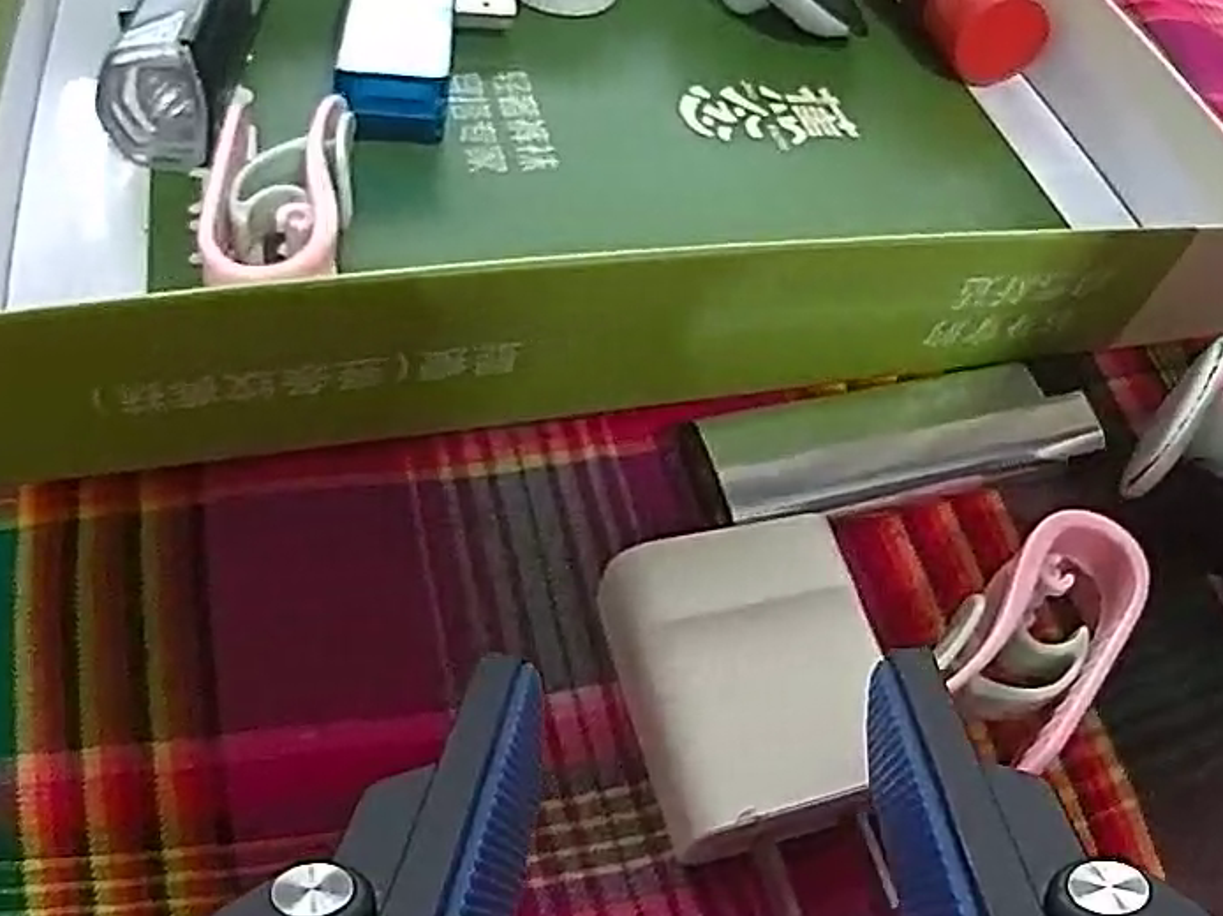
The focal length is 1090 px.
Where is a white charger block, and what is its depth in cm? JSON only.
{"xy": [744, 647], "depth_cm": 13.6}
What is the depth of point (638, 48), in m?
0.23
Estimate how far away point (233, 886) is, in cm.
11.8
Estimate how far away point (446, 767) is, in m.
0.10
